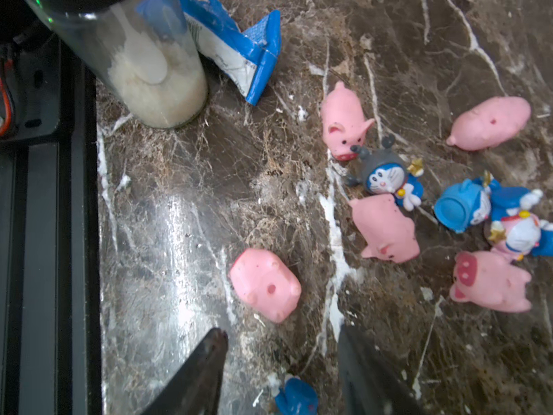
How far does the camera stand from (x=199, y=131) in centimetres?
18.3

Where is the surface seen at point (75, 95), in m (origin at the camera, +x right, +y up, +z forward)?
(-0.157, 0.082, 0.185)

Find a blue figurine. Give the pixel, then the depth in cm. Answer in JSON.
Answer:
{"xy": [297, 399], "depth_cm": 12.8}

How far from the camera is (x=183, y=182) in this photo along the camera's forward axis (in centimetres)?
17.4

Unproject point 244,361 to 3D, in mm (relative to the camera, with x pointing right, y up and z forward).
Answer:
(-20, -93, 150)

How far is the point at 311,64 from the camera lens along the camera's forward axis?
199mm

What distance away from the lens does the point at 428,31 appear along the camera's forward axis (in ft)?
0.689

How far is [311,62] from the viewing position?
20.0 cm

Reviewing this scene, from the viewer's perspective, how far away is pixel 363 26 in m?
0.209

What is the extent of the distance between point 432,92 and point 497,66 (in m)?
0.072

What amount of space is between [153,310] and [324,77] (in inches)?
8.31

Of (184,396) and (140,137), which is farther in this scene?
(140,137)

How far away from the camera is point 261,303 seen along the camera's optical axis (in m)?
0.133

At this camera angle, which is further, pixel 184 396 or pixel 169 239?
pixel 169 239

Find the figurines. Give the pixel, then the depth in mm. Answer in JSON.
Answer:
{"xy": [385, 176], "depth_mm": 150}

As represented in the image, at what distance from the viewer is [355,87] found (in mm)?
196

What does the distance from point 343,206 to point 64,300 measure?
7.79 inches

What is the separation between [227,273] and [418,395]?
0.144 m
